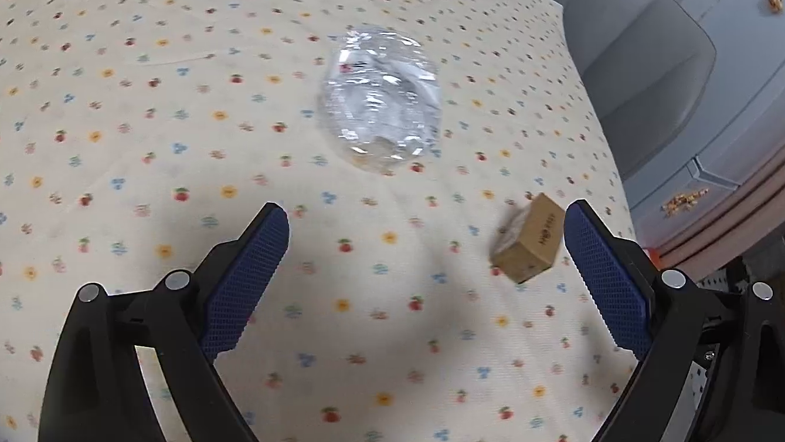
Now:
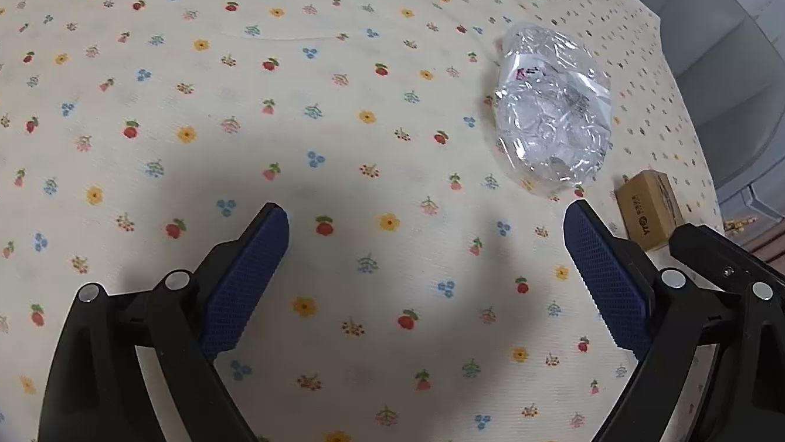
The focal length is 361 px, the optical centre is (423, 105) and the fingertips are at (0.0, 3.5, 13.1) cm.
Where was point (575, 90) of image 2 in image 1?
[401, 77]
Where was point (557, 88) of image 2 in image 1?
[384, 77]
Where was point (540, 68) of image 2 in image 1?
[366, 62]
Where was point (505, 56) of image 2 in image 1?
[335, 55]
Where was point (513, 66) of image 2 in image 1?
[338, 62]
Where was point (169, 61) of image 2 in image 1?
[85, 87]
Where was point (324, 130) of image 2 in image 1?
[189, 128]
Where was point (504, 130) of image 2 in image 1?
[331, 117]
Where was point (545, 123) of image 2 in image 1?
[370, 108]
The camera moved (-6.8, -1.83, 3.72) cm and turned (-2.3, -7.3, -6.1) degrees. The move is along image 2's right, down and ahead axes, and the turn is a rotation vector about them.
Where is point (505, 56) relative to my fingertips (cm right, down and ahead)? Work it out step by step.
Same point in image 1: (335, 55)
Lens distortion: small
Corrected for the turn = (335, 55) rotated by (2.3, 7.3, 6.1) degrees = (388, 35)
Shift in x = 388 − 505 = -117 px
Pixels from centre = 388 − 423 = -35 px
Depth = (focal length × move right − pixels from centre × move ahead) / shift = (361 × (-6.8) − (-35) × 3.72) / (-117) = (-2454.8 − (-130.2)) / (-117) = -2324.6 / (-117) = 19.9 cm
Right of the camera ≈ 4.6 cm
Down from the camera ≈ -2.8 cm
Offset = (right, down, depth) − fingertips = (4.6, -2.8, 19.9) − (0.0, 3.5, 13.1) = (4.6, -6.3, 6.8) cm
Between the fingers? no
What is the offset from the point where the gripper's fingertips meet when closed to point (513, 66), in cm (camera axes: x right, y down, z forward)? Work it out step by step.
Same point in image 1: (338, 62)
Lens distortion: small
Corrected for the turn = (338, 62) rotated by (2.3, 7.3, 6.1) degrees = (391, 42)
Shift in x = 391 − 513 = -122 px
Pixels from centre = 391 − 423 = -32 px
Depth = (focal length × move right − pixels from centre × move ahead) / shift = (361 × (-6.8) − (-32) × 3.72) / (-122) = (-2454.8 − (-119.04)) / (-122) = -2335.76 / (-122) = 19.1 cm
Right of the camera ≈ 4.9 cm
Down from the camera ≈ -2.2 cm
Offset = (right, down, depth) − fingertips = (4.9, -2.2, 19.1) − (0.0, 3.5, 13.1) = (4.9, -5.7, 6.0) cm
Between the fingers? no
